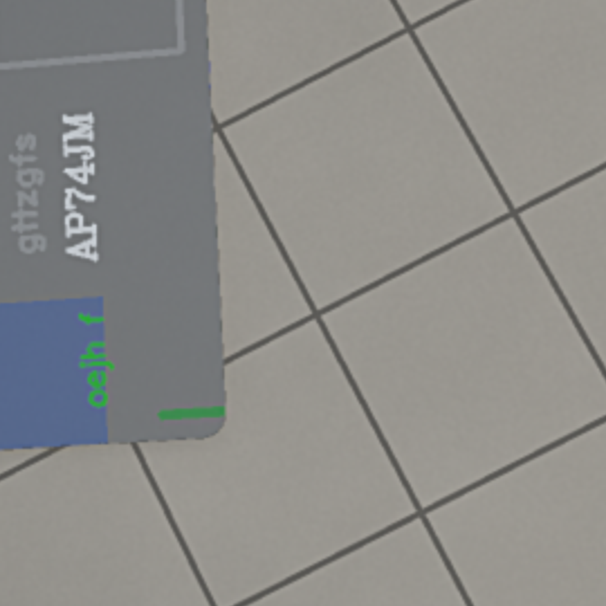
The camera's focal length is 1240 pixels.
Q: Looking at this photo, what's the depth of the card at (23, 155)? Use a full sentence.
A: In camera coordinates, the card at (23, 155) has a depth of 173 mm.
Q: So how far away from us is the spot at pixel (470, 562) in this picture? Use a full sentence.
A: The estimated depth of the spot at pixel (470, 562) from the camera is 160 mm.
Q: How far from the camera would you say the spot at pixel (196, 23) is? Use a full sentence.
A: From the look of it, the spot at pixel (196, 23) is 175 mm from the camera.
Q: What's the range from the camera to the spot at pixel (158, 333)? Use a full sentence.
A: From the look of it, the spot at pixel (158, 333) is 167 mm from the camera.
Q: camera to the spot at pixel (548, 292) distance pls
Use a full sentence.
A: The range from the camera to the spot at pixel (548, 292) is 166 mm.
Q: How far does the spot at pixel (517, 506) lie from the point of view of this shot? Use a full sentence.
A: The z-distance from the camera to the spot at pixel (517, 506) is 161 mm.
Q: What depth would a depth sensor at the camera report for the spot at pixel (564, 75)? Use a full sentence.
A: The spot at pixel (564, 75) is at a depth of 172 mm.
